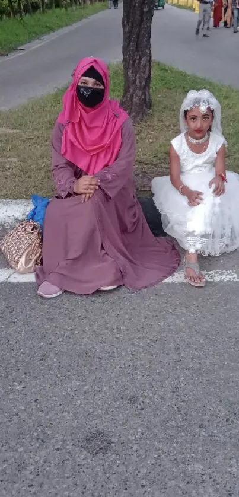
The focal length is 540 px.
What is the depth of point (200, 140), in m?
3.73
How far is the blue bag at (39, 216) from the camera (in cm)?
379.1
